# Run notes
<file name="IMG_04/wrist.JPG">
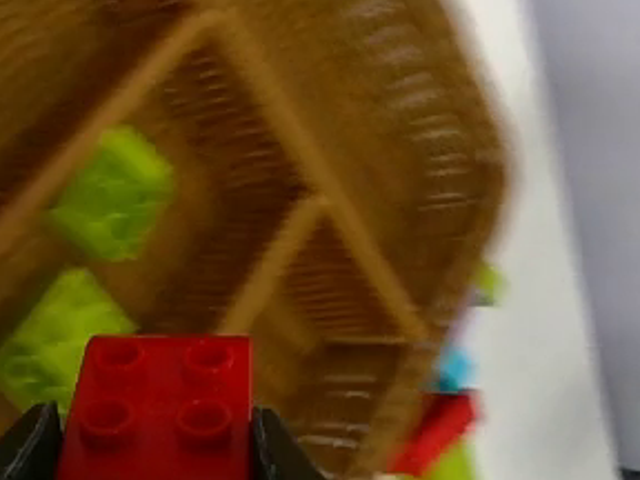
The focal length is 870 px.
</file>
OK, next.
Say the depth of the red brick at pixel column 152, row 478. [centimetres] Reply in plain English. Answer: Looks like 12cm.
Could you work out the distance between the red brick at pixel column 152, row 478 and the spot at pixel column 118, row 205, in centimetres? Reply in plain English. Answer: Around 19cm, point to point.
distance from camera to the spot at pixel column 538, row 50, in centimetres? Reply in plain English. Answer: Looks like 66cm.
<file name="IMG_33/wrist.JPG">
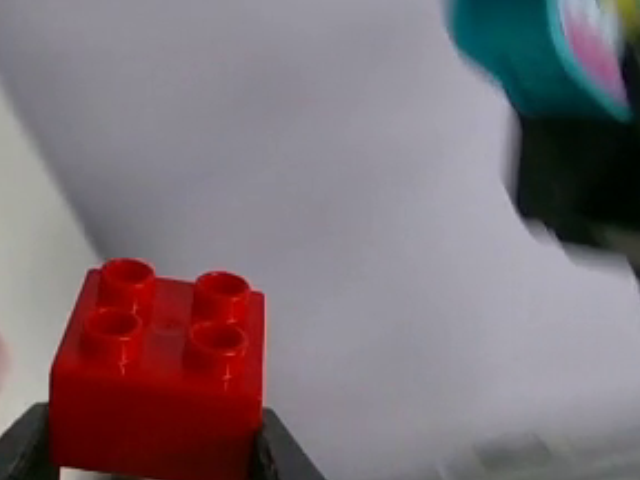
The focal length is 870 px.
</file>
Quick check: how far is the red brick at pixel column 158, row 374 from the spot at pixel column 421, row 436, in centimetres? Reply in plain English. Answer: Somewhere around 78cm.
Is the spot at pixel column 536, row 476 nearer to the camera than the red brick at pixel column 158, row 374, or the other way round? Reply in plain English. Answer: That would be the red brick at pixel column 158, row 374.
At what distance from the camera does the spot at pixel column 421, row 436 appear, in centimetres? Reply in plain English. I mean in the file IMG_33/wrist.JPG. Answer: Approximately 87cm.
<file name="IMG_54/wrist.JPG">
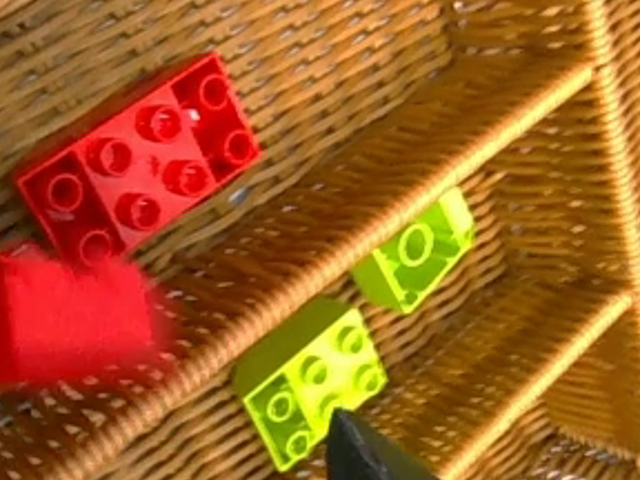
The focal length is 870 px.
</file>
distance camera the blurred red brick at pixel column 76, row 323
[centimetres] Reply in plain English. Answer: About 19cm from the camera.
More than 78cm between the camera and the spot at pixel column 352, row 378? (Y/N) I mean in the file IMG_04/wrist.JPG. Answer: N
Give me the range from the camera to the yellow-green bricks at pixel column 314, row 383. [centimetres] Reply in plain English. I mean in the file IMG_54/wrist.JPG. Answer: Looks like 27cm.
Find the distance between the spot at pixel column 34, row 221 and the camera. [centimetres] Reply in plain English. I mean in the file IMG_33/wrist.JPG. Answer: About 63cm.
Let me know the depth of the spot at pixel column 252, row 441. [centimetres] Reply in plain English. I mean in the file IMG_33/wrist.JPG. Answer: Maybe 13cm.
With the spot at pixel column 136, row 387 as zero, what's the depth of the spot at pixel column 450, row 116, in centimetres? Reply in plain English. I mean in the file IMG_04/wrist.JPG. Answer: It's 31cm deeper.
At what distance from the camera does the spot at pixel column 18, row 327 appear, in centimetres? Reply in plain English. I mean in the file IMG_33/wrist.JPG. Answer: About 56cm from the camera.
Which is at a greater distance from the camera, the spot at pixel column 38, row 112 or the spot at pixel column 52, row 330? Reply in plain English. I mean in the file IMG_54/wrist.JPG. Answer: The spot at pixel column 38, row 112 is further away.
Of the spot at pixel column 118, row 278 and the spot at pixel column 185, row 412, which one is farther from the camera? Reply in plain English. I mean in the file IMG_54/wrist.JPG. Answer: The more distant is the spot at pixel column 185, row 412.
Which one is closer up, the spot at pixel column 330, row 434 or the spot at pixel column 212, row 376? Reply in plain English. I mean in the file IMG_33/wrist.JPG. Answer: The spot at pixel column 212, row 376, by the look of it.
